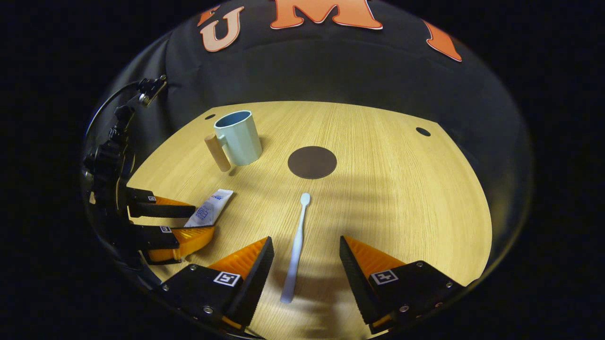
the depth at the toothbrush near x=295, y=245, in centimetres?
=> About 16.6 cm.
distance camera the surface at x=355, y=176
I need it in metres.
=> Roughly 0.245 m.
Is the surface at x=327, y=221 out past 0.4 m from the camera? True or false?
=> false
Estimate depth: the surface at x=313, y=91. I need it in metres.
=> The depth is 0.502 m.
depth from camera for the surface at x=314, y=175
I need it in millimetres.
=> Close to 251 mm.
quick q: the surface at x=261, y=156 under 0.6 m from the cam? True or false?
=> true
